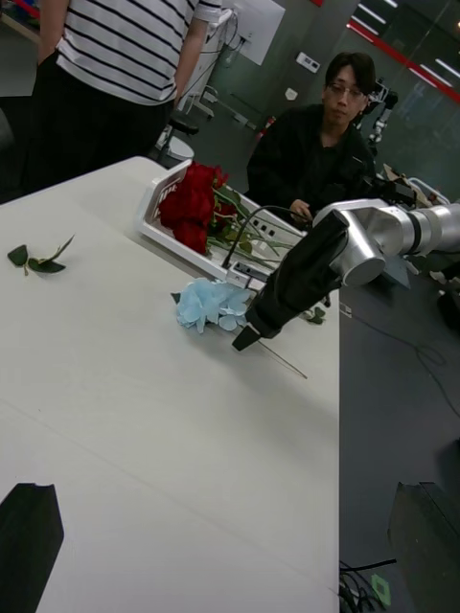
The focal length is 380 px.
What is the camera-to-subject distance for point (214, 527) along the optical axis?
44.1 centimetres

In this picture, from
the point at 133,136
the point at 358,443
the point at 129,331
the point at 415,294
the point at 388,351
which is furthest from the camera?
the point at 415,294

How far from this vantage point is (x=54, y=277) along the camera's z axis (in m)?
0.603

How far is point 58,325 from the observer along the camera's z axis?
0.542m

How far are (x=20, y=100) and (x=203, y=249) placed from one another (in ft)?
8.724

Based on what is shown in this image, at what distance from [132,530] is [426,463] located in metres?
2.078

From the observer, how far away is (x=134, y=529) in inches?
15.69

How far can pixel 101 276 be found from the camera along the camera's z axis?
0.660 meters

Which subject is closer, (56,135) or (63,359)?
(63,359)

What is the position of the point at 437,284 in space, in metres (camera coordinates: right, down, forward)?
(2.596, -0.271, 4.625)

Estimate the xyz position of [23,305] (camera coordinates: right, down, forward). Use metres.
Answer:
(-0.293, -0.003, 0.536)

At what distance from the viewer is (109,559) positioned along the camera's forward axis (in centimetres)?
36.8

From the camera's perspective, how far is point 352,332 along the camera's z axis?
2673 mm

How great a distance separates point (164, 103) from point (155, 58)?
0.507 feet

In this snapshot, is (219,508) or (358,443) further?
(358,443)

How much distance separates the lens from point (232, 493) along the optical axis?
19.05 inches

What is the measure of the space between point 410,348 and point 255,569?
288.4 cm

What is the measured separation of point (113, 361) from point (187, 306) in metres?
0.174

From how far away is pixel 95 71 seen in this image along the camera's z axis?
3.471 feet

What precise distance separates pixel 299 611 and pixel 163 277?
0.561m

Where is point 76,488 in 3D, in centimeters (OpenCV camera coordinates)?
(-16.2, 19.5, 39.9)

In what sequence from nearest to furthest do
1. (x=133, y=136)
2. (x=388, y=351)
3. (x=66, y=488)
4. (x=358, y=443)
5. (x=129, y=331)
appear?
(x=66, y=488) < (x=129, y=331) < (x=133, y=136) < (x=358, y=443) < (x=388, y=351)

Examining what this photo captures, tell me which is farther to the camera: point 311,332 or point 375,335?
point 375,335
